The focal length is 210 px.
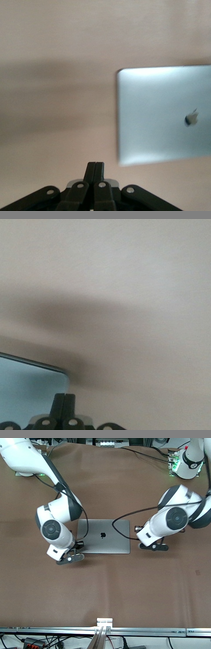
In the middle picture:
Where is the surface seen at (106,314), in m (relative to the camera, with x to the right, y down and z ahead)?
(0.000, -0.010, 0.224)

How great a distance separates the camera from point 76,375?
0.23 m

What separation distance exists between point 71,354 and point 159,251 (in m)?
0.14

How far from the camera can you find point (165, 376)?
0.783ft

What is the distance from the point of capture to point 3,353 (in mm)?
224

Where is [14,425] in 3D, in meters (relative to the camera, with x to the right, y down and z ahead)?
(-0.049, 0.055, 0.106)

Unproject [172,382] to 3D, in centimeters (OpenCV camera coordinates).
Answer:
(7.3, 6.4, 24.0)

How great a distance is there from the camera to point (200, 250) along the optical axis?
0.22 metres

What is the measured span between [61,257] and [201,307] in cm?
15.1

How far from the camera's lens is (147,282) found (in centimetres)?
22.1

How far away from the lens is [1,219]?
0.20 meters

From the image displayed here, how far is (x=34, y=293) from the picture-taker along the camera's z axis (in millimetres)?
216

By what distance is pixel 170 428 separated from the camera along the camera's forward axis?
25.0 centimetres

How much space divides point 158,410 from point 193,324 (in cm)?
10.3

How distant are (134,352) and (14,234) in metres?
0.17

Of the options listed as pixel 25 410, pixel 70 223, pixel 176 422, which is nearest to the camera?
pixel 70 223

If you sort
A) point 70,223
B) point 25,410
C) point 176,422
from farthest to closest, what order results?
1. point 176,422
2. point 25,410
3. point 70,223

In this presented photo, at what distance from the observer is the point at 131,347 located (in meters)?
0.23

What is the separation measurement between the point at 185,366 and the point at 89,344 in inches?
4.16

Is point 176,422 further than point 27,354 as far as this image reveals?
Yes

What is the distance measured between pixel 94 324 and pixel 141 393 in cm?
9.5

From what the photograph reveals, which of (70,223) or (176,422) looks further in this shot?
(176,422)
